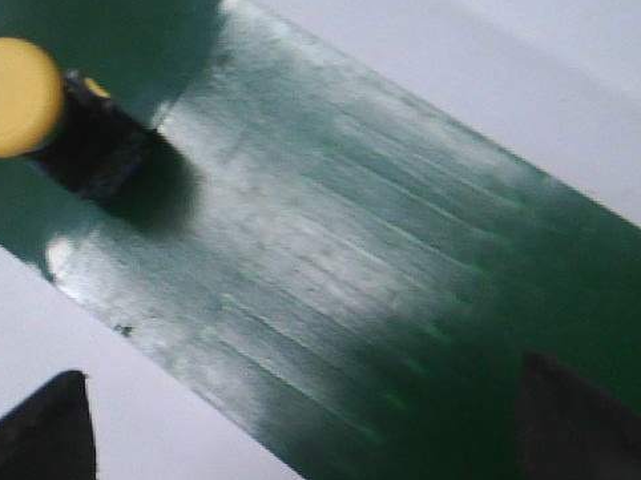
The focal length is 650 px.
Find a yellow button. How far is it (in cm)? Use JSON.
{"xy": [1, 93], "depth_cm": 17.4}
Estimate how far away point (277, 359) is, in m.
0.254
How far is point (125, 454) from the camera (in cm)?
33.0
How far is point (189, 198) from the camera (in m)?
0.269
